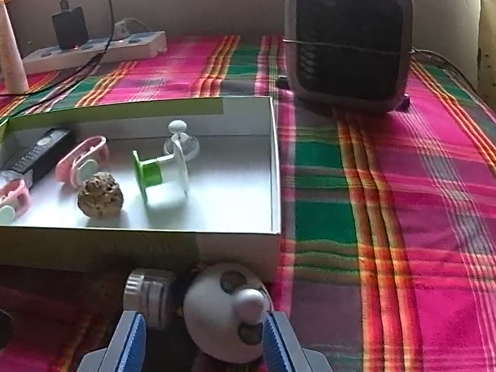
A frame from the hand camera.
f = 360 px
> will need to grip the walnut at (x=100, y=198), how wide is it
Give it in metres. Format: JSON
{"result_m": 0.027}
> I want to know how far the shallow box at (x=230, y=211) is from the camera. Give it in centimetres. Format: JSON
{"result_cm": 21.7}
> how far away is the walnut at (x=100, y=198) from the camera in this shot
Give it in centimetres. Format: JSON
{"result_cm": 20.6}
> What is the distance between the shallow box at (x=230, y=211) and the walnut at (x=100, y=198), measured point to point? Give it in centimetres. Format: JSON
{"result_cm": 7.8}
